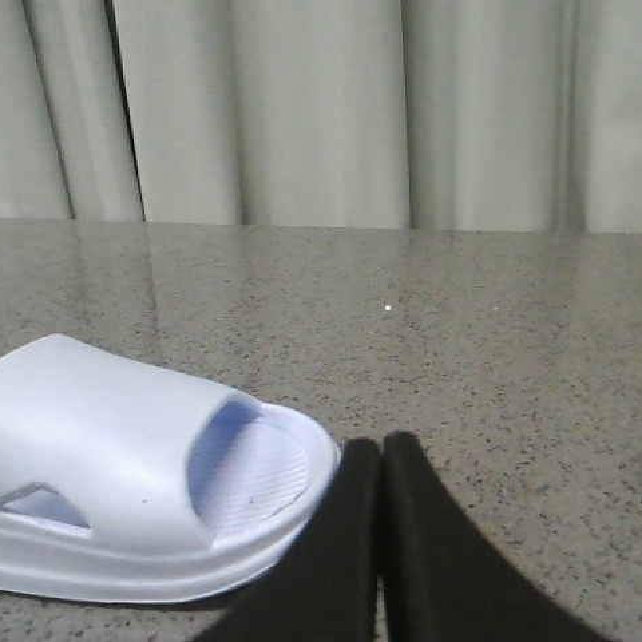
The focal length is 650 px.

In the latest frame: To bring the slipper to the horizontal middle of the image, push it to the right.
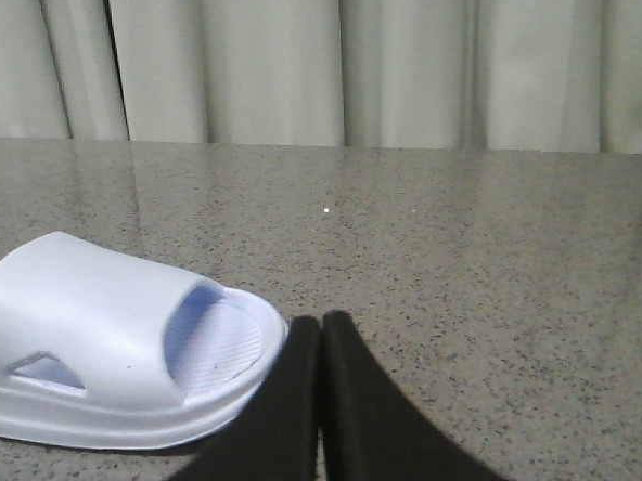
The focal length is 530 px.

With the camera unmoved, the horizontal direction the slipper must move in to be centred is right.
